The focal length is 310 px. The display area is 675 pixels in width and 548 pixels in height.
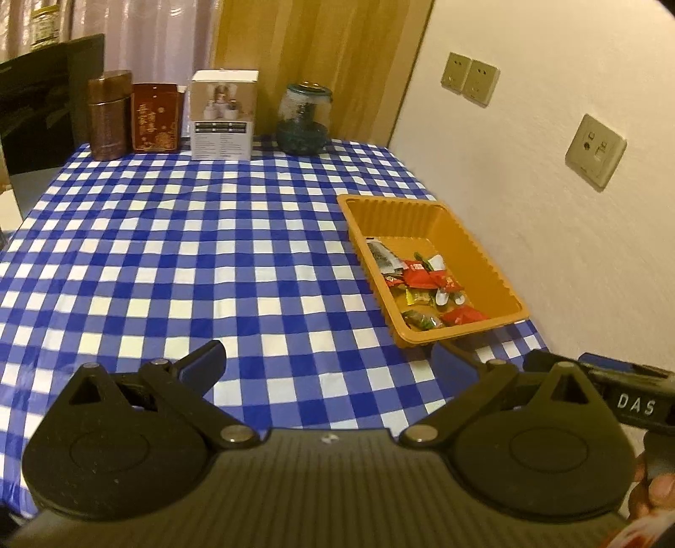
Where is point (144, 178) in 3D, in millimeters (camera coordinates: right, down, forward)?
(-365, -174, 532)

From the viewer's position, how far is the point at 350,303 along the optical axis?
16.29 inches

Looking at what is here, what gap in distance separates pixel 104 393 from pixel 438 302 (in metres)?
0.415

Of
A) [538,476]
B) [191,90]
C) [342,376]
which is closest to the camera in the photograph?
[538,476]

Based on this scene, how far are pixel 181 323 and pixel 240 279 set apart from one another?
0.102m

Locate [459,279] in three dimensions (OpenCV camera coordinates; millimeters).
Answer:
(216, 21, 486)

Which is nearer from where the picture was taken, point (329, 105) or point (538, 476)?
point (538, 476)

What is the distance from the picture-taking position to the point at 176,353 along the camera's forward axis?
1.004ft

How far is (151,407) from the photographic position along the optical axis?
0.076 m

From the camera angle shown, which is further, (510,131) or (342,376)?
(510,131)

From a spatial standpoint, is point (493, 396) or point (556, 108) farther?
point (556, 108)

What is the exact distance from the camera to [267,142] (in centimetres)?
73.7

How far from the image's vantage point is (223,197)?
1.762 feet

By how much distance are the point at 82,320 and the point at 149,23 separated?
1.496 metres

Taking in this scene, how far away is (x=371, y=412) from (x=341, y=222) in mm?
335

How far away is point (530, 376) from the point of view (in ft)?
0.265

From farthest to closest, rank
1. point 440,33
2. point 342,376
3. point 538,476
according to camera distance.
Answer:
point 440,33 > point 342,376 > point 538,476

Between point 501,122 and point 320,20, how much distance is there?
47.3cm

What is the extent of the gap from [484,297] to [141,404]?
46.4cm

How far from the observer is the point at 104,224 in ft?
1.373

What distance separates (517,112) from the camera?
0.444 metres

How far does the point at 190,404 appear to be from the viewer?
2.67 inches

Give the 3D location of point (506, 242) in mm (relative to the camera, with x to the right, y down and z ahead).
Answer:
(327, -45, 510)
